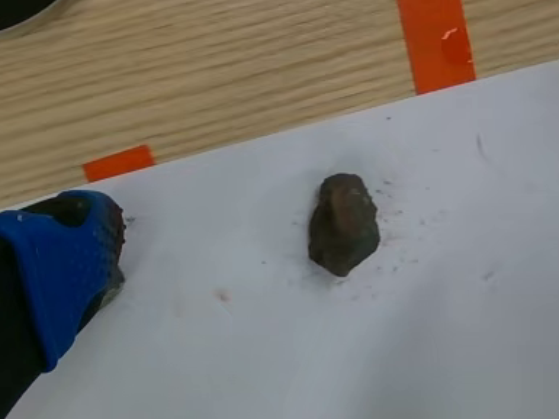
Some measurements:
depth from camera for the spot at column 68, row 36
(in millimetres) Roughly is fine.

It's roughly 162 mm from the lens.

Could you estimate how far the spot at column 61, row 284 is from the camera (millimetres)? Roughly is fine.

Approximately 98 mm.

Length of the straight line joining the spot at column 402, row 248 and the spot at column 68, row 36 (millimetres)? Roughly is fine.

approx 120 mm

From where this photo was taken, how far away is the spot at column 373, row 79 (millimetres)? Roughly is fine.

Its depth is about 176 mm.

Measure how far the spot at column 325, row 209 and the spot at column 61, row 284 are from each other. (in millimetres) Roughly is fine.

It's about 86 mm.

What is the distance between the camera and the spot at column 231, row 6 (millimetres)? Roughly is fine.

Roughly 167 mm.

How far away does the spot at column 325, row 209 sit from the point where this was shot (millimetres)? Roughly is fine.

Close to 166 mm.

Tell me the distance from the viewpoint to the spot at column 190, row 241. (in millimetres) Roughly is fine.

Looks like 175 mm.

